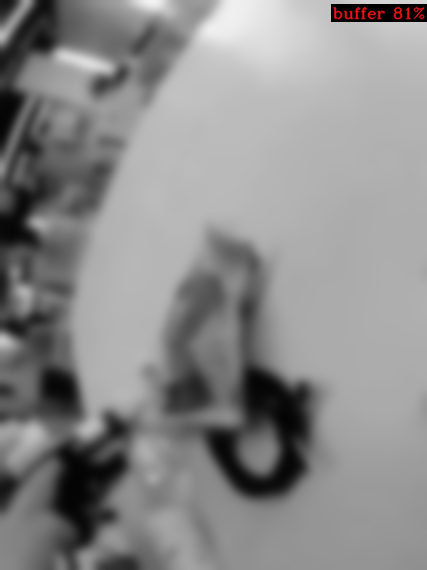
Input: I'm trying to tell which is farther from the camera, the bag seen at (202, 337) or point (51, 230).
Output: point (51, 230)
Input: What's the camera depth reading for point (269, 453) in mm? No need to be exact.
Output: about 218 mm
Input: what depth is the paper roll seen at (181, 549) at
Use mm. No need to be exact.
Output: about 224 mm
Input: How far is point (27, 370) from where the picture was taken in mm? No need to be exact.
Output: about 2711 mm
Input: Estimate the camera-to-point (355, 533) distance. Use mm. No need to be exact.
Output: about 141 mm
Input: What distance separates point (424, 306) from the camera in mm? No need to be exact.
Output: about 150 mm
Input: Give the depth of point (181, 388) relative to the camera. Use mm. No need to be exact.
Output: about 283 mm
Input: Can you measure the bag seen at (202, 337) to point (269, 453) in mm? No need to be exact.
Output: about 105 mm
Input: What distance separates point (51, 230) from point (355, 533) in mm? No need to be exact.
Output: about 2787 mm
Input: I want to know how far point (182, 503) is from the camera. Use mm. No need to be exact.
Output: about 306 mm
